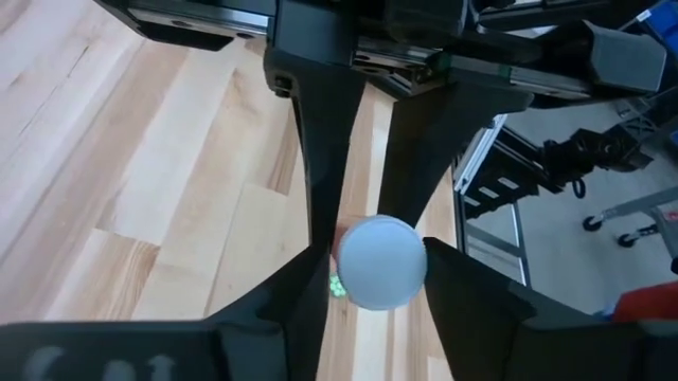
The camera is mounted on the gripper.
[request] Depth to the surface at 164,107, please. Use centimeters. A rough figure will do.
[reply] That's 30 cm.
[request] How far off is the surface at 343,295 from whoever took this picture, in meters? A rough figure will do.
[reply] It's 0.32 m away.
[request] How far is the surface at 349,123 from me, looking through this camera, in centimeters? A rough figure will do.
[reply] It's roughly 11 cm from the lens.
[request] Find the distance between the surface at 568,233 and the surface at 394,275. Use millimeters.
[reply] 2900 mm
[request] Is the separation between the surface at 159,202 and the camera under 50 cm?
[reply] Yes.
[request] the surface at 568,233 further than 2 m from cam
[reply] Yes.
